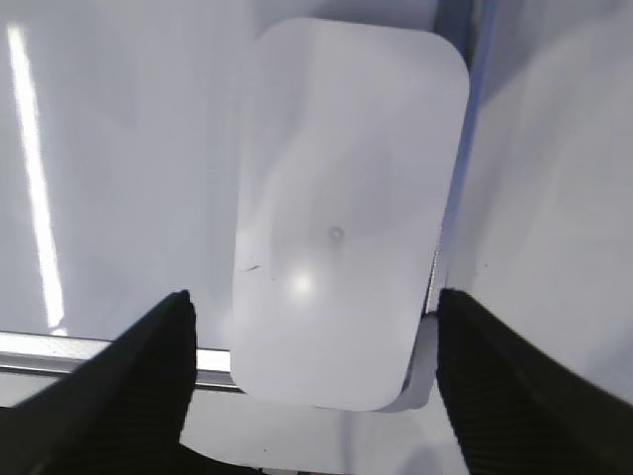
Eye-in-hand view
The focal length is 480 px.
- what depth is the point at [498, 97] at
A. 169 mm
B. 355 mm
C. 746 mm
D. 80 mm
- A.
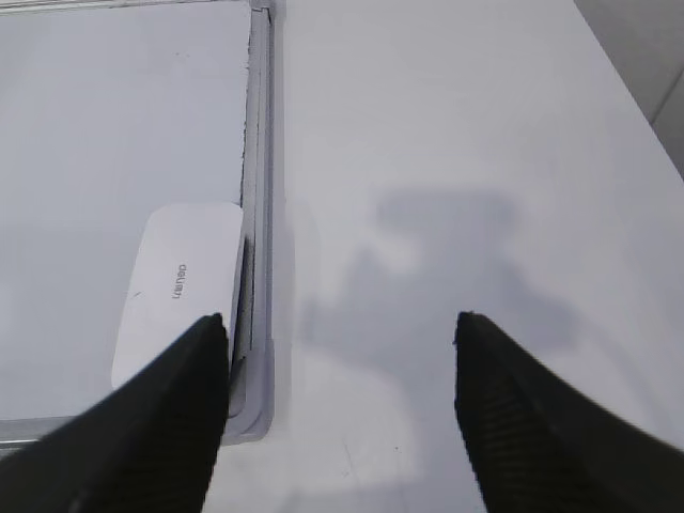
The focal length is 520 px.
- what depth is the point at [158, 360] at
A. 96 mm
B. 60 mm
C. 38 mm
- A.
